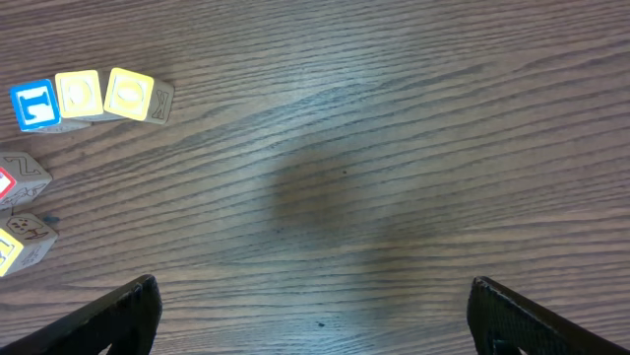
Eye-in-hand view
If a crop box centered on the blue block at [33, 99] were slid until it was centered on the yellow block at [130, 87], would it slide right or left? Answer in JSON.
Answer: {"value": "right"}
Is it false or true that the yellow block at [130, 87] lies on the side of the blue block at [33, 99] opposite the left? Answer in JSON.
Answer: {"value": "true"}
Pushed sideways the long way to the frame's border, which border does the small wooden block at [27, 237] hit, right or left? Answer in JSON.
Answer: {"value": "right"}
